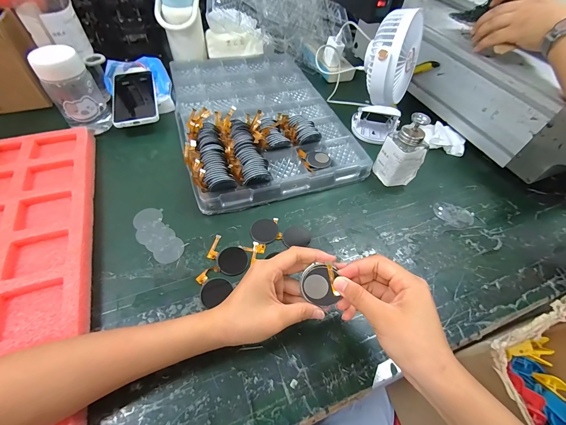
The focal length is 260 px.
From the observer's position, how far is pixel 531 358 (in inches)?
18.04

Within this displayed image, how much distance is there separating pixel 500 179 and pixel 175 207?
58.4 centimetres

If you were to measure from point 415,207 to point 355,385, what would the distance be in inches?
11.40

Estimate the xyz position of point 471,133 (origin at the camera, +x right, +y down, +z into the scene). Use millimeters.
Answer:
(373, -157, 511)

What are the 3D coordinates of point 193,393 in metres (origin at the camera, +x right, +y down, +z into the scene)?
(-0.092, 0.184, 0.264)

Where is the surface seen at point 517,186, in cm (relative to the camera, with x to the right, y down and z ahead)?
(43.1, -4.8, 47.6)

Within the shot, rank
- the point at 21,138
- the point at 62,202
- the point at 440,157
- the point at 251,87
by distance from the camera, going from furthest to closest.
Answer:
the point at 251,87 > the point at 440,157 > the point at 21,138 > the point at 62,202

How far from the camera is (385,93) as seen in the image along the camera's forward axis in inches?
18.30

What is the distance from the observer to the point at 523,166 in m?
0.44

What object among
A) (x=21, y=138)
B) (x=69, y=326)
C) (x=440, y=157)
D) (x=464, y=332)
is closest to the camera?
(x=69, y=326)

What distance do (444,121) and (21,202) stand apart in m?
0.75

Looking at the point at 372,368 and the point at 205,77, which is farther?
the point at 205,77

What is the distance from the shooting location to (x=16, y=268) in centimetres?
31.0

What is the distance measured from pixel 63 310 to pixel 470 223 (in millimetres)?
564

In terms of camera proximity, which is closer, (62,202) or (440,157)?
(62,202)

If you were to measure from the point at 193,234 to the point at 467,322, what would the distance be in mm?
379

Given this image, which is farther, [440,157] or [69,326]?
[440,157]

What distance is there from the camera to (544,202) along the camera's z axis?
0.46m

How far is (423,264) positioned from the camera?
37.0 centimetres

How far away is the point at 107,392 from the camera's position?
0.756 ft

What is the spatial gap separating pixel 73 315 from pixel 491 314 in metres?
0.49

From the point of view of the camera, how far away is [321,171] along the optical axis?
0.43m

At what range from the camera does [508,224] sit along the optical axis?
1.395 ft
